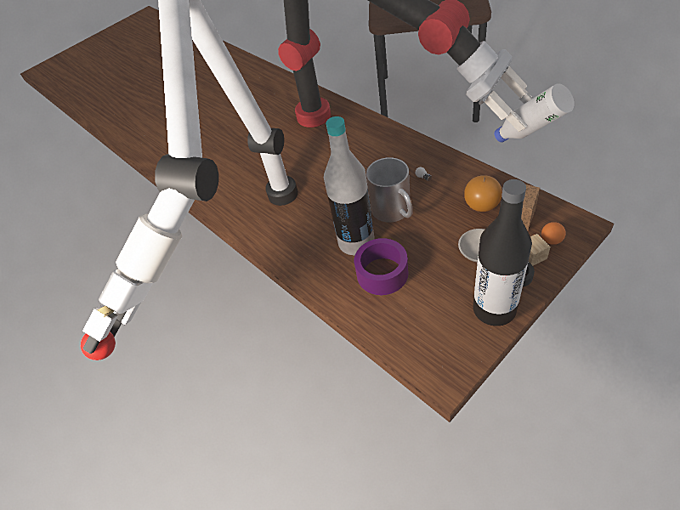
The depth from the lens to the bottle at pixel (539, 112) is 0.962m.
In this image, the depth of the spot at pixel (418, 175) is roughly 1.159m.
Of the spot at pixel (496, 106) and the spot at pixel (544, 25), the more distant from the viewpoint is the spot at pixel (544, 25).
